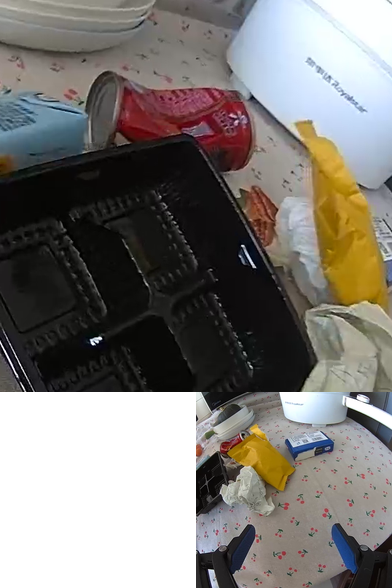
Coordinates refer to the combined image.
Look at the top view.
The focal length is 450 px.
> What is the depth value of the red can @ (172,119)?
Roughly 226 millimeters from the viewpoint.
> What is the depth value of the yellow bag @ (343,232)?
Roughly 215 millimeters from the viewpoint.
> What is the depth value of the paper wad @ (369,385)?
Roughly 165 millimeters from the viewpoint.
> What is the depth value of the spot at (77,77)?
Roughly 289 millimeters from the viewpoint.
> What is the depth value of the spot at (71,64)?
Roughly 298 millimeters from the viewpoint.
